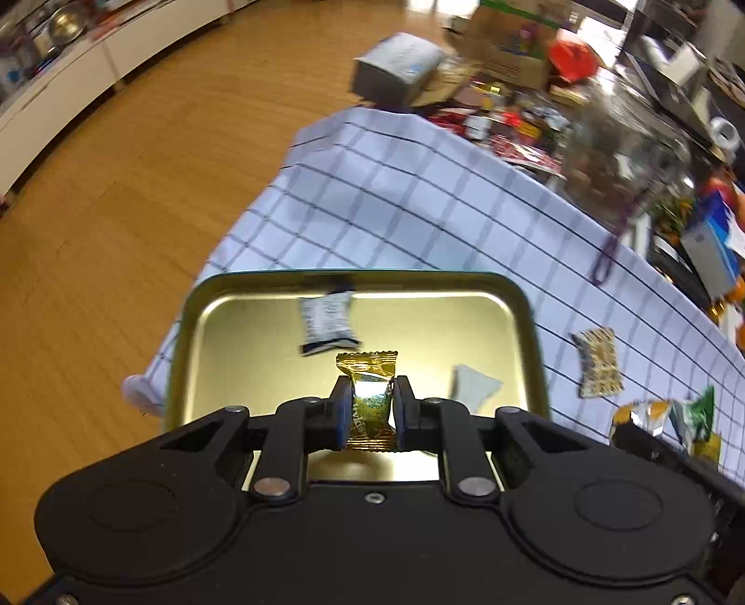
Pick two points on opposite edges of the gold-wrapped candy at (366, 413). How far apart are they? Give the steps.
True size: about 4.4 cm
Edges: (366, 352), (366, 450)
Apparent size = 450 - 352 = 98 px
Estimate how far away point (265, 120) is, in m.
0.877
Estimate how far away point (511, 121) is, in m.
0.384
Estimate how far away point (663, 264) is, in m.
0.320
